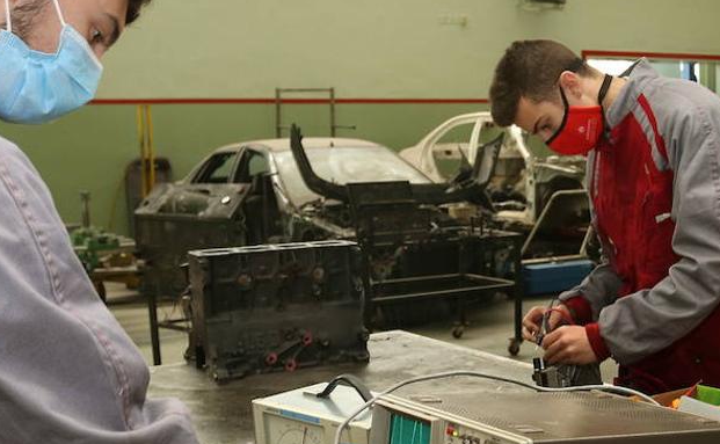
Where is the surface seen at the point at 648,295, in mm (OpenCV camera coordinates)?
(635, 161, 2153)

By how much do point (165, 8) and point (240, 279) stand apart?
661cm

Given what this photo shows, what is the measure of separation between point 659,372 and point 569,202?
18.3 feet

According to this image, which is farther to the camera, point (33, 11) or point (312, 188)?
point (312, 188)

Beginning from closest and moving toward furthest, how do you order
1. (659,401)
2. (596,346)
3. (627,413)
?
(627,413)
(659,401)
(596,346)

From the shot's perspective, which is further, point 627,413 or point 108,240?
point 108,240

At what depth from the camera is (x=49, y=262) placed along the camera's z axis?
36.8 inches

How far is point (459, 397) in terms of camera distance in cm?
145

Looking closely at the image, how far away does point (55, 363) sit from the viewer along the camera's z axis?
0.91 metres

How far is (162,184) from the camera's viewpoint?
7.86 m

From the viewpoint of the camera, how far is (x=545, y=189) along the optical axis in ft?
25.7

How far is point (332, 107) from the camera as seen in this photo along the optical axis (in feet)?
30.9

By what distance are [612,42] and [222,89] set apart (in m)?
4.49

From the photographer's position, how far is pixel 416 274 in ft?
20.9

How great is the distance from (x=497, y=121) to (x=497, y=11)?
8.00 meters

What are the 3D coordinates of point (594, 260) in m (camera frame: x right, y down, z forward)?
(1.53, 0.25, 6.41)

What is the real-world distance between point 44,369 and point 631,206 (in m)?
1.76

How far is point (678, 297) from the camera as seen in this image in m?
2.13

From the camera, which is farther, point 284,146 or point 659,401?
point 284,146

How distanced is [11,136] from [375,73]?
3.37 m

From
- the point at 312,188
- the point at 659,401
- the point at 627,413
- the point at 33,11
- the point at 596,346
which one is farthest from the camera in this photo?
the point at 312,188

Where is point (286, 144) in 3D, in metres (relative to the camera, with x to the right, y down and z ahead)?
(-0.52, -0.55, 7.22)

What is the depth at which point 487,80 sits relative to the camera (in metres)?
10.1
